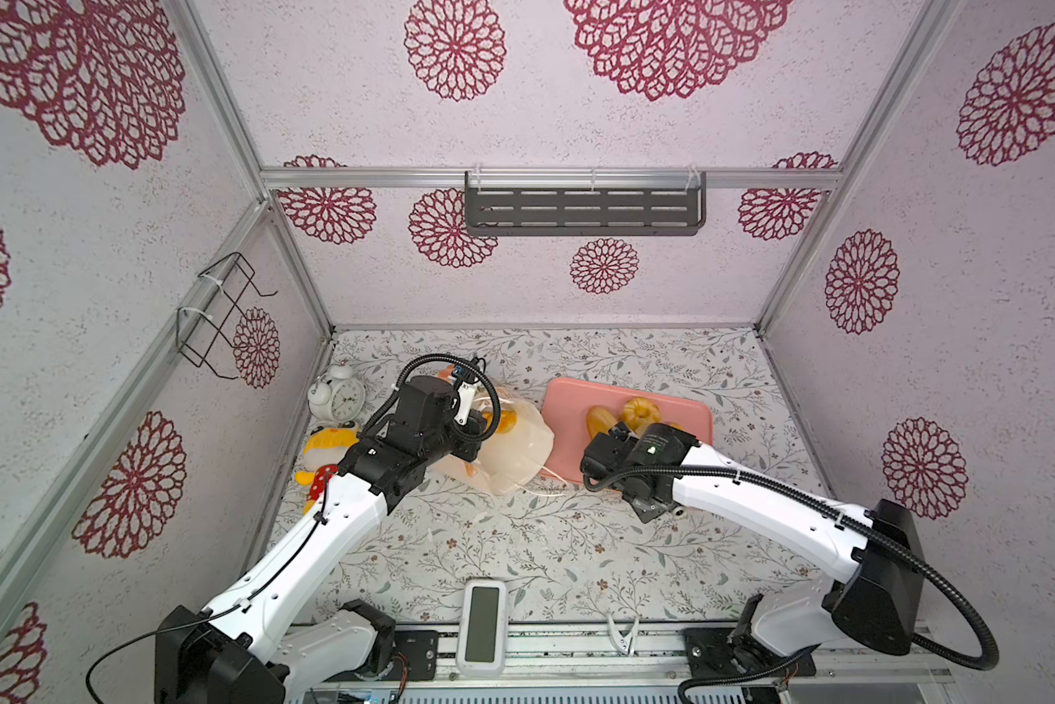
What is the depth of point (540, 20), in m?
0.755
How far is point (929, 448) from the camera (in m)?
0.784
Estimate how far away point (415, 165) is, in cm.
94.4
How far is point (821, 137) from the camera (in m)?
0.905
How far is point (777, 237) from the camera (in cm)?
108.8
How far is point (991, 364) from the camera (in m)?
0.677
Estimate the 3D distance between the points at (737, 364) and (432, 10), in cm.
98.5
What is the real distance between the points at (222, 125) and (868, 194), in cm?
123.9
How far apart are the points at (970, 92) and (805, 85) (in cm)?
23.4
